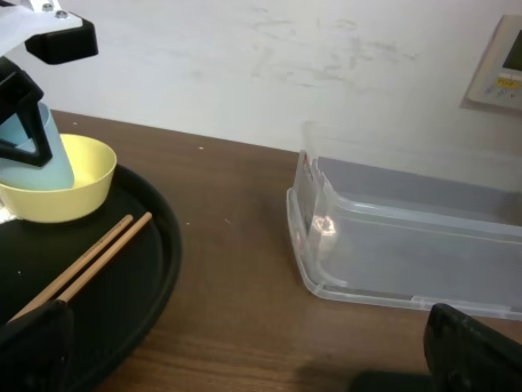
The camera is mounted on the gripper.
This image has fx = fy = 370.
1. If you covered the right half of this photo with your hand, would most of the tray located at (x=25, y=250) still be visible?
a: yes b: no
a
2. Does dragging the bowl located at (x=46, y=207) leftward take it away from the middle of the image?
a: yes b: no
a
